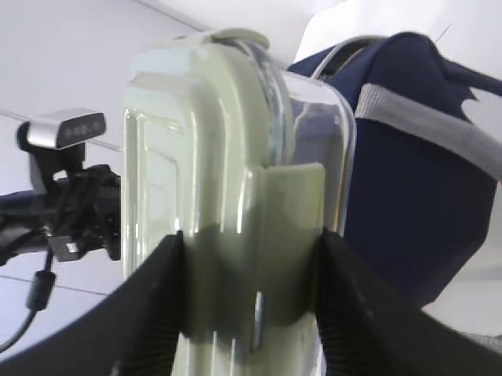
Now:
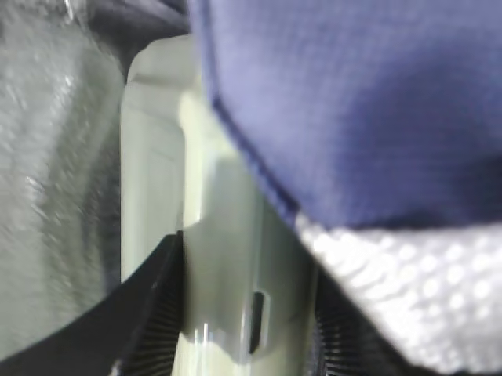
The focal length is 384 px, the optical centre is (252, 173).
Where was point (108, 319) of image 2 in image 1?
on the gripper
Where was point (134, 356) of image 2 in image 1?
on the gripper
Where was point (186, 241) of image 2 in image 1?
moved
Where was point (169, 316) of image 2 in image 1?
on the gripper
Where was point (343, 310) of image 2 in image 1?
on the gripper
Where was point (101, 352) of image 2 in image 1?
on the gripper
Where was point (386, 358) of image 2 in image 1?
on the gripper
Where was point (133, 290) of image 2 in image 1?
on the gripper
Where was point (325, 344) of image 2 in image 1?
on the gripper
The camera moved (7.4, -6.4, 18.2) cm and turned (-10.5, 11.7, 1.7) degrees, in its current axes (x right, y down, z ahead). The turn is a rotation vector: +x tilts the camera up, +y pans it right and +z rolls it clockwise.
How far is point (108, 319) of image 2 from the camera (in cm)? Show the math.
In image 1: it moves with the camera, so can't triangulate
Depth by eye ~ 7.3 cm
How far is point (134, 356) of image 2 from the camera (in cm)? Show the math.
In image 1: it moves with the camera, so can't triangulate
Depth by eye ~ 6.4 cm
